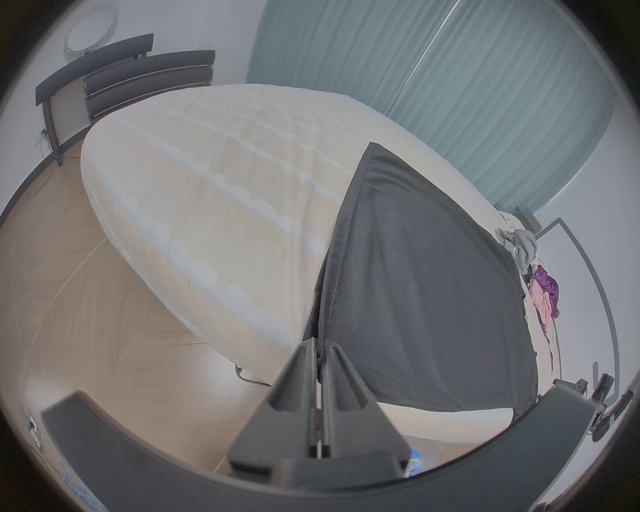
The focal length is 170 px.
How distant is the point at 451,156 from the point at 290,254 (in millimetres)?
1764

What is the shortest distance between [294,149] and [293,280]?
0.197 m

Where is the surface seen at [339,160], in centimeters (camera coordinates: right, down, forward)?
(3.3, -15.2, 25.3)

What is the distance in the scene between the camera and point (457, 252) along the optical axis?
24.5cm

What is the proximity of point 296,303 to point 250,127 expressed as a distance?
27.2 centimetres

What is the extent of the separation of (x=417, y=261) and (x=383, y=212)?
0.074 meters

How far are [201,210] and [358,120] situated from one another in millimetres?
597

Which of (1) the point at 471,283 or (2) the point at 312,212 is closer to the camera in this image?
(2) the point at 312,212

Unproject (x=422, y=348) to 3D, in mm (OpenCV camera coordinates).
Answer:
(96, 87, 135)

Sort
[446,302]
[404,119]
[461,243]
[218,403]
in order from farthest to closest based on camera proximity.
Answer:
1. [404,119]
2. [218,403]
3. [461,243]
4. [446,302]

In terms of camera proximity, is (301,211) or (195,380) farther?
(195,380)

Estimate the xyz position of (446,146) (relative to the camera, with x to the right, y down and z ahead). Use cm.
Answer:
(108.3, -93.4, 110.4)

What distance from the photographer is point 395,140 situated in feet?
1.685

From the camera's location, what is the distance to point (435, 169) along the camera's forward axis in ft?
1.722

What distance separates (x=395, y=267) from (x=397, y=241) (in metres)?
0.039

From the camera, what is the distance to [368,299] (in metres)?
0.139

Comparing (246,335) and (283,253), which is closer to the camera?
(246,335)

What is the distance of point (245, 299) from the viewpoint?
11.1cm

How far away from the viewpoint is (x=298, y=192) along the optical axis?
0.578 feet

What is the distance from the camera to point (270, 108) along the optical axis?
0.303 meters

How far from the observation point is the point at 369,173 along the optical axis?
25.6 centimetres

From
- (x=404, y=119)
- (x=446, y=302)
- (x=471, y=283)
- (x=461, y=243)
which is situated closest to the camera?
(x=446, y=302)

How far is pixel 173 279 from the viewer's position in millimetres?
110
